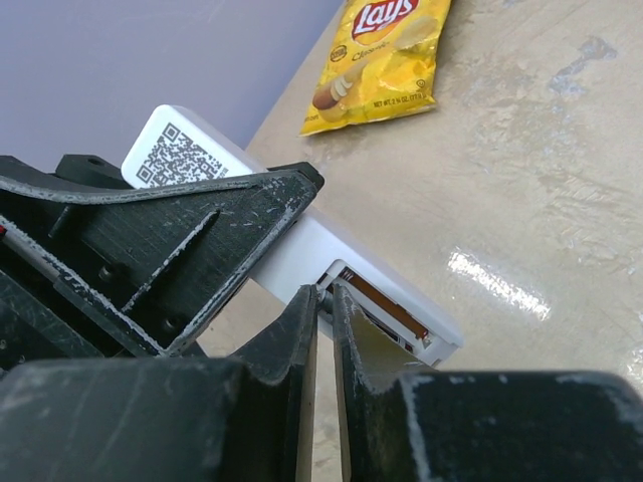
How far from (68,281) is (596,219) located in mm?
324

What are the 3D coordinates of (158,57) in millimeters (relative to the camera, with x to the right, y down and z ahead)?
(-205, -227, 469)

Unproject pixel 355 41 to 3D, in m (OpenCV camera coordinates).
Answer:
(0.030, -0.244, 0.466)

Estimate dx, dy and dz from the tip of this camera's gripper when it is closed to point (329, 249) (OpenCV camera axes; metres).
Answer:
(0.001, -0.017, 0.000)

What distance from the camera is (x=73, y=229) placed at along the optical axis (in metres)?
0.144

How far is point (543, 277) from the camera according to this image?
11.54 inches

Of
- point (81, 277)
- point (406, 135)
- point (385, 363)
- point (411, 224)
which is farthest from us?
point (406, 135)

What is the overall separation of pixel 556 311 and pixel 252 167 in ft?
0.803

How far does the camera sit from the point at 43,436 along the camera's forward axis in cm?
3.0

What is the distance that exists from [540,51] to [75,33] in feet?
1.526

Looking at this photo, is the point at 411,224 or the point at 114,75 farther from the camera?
the point at 114,75

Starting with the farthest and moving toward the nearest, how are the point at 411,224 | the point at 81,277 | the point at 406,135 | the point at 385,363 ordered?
the point at 406,135, the point at 411,224, the point at 81,277, the point at 385,363

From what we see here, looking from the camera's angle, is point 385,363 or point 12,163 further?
point 12,163

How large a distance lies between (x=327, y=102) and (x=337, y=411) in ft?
1.061

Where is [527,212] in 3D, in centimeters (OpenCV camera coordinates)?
(15.9, -2.8, 31.5)

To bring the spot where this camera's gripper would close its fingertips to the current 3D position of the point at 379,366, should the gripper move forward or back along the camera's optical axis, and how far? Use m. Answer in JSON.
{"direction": "back", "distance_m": 0.074}

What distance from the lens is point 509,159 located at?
1.110 feet

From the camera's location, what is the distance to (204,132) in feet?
0.477

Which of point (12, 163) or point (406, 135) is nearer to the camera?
point (12, 163)

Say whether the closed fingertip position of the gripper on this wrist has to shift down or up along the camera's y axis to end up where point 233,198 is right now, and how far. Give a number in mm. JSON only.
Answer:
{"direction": "up", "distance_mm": 35}

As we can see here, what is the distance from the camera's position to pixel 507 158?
340 millimetres

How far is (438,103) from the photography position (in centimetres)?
40.0

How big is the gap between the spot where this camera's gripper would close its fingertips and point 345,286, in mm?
8

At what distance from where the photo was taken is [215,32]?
497 mm

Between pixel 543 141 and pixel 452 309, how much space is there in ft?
0.526

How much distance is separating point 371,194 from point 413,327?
0.268m

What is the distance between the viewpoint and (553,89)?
338mm
